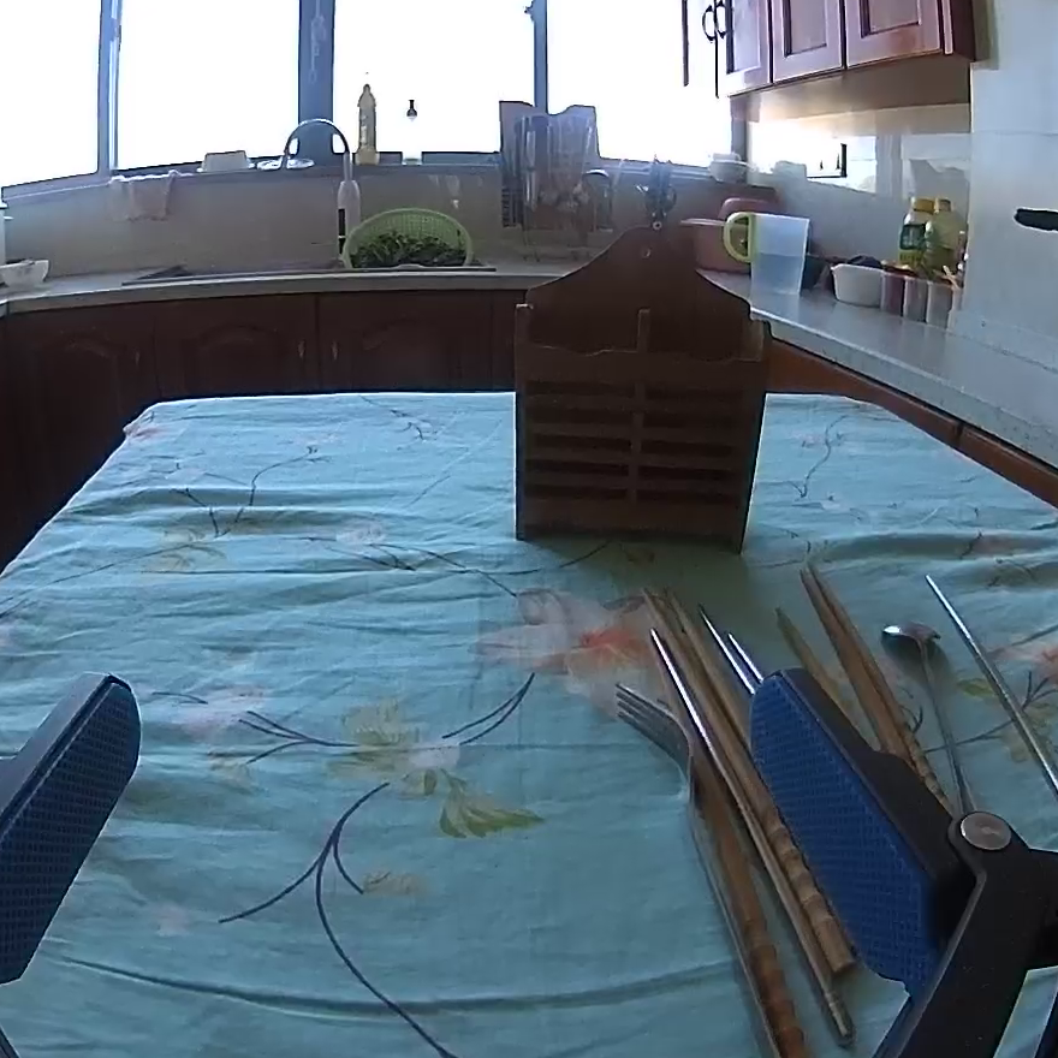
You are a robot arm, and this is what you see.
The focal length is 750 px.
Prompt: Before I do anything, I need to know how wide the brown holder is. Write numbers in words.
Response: One hundred fifty-five millimetres

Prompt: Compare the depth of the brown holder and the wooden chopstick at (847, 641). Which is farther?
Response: The brown holder

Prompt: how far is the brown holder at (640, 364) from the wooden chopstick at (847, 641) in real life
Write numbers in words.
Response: Two hundred two millimetres

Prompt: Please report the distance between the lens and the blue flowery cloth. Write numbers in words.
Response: Two hundred six millimetres

